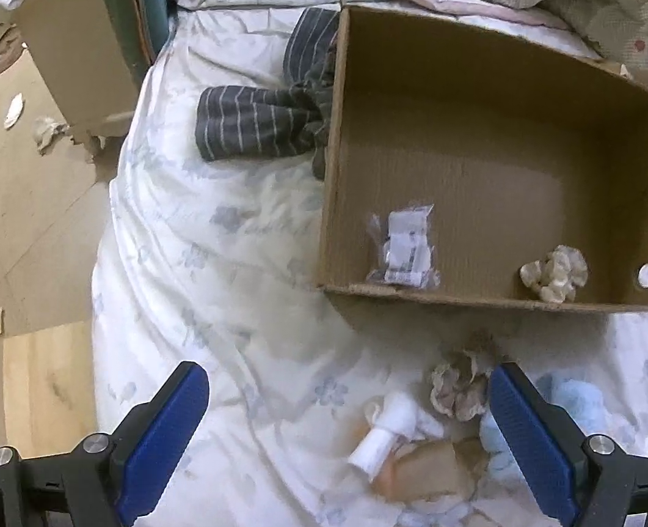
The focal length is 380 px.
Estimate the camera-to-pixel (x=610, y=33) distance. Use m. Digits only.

0.469

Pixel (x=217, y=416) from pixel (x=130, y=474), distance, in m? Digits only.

0.186

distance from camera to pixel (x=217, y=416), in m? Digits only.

0.236

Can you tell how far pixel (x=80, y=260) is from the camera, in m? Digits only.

0.823

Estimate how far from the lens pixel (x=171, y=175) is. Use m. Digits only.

0.319

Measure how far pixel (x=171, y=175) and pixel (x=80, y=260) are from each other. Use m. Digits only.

0.705

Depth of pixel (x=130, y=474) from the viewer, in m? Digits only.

0.063

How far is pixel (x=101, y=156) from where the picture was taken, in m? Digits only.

0.953

